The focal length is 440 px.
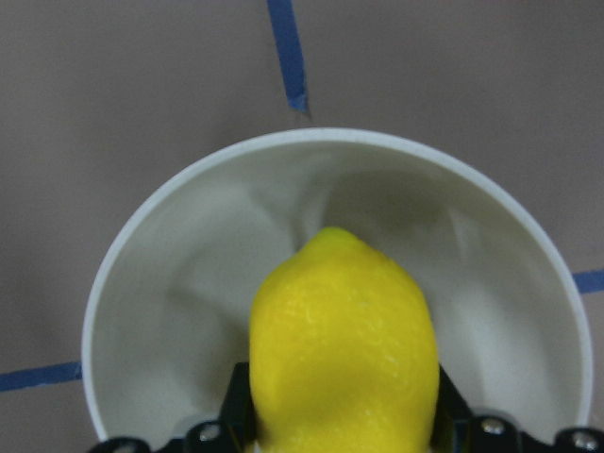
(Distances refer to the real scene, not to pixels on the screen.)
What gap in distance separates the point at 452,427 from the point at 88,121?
0.186m

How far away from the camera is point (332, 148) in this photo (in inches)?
5.12

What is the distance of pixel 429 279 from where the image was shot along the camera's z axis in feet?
0.609

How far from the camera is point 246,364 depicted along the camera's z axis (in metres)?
0.150

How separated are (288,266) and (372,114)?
8.0 cm

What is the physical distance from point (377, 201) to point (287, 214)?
1.47 inches

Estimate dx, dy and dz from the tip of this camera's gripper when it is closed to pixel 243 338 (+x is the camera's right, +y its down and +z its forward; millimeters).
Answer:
(-39, -9, 34)

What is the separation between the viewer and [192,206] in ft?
0.461

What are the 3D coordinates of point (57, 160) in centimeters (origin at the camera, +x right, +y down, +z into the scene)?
(-11.4, -2.9, 19.9)

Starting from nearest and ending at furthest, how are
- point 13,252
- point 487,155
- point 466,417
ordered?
point 466,417 < point 487,155 < point 13,252

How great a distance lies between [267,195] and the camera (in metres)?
0.169

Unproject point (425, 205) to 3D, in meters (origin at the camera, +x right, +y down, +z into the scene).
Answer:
(0.044, -0.007, 0.162)

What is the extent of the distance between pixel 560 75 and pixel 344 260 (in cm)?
11.9

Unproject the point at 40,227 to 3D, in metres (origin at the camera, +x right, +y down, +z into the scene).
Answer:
(-0.127, 0.002, 0.206)

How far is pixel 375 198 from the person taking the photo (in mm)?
176

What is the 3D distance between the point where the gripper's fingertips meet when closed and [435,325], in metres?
0.056

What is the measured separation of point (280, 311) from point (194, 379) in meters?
0.072

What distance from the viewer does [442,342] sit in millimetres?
189

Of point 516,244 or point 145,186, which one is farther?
point 145,186

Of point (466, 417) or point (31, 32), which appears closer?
point (466, 417)

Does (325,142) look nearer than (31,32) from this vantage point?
Yes

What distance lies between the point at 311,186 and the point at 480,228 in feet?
0.211

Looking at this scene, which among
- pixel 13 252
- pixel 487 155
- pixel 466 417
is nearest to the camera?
pixel 466 417

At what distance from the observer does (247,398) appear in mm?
131

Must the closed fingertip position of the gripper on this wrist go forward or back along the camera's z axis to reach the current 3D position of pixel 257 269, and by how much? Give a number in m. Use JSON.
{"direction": "forward", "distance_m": 0.032}

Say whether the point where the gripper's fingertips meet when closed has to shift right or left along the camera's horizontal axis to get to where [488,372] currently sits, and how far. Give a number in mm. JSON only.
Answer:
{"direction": "right", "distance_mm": 61}

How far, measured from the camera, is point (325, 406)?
0.120 m
